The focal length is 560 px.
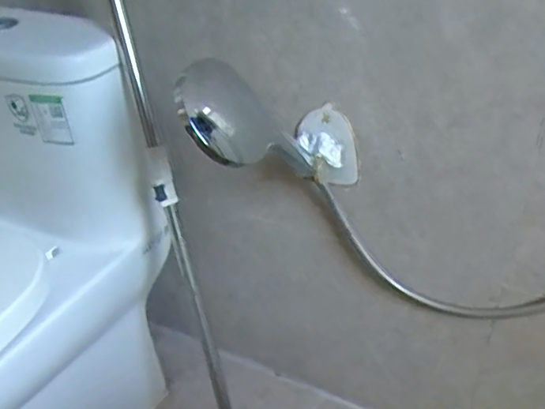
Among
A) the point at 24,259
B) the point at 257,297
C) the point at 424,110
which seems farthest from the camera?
the point at 257,297

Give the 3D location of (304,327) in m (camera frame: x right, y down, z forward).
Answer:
(0.056, 0.215, 0.988)

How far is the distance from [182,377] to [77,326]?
0.381m

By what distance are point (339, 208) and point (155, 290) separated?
17.41 inches

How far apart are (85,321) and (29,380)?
97 mm

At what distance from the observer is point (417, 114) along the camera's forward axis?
2.193 ft

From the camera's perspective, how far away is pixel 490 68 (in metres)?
0.604

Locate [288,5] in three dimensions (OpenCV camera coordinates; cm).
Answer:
(2.0, -24.3, 69.0)

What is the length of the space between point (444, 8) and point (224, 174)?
398 mm

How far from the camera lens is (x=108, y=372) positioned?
0.857 m

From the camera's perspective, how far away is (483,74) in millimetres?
611

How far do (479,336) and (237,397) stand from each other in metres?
0.456

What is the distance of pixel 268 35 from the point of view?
73.7 cm

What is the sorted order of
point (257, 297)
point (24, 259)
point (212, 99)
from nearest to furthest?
point (212, 99) < point (24, 259) < point (257, 297)

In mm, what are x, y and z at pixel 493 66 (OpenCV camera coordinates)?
(235, -147, 601)

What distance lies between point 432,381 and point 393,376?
68 millimetres

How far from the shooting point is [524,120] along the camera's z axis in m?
0.612

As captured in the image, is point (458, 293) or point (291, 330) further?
point (291, 330)

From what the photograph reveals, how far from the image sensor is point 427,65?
25.06 inches

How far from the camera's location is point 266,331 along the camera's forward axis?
1031 mm

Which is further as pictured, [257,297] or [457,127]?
[257,297]

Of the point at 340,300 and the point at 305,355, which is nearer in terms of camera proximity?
the point at 340,300

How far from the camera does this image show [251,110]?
2.138 feet
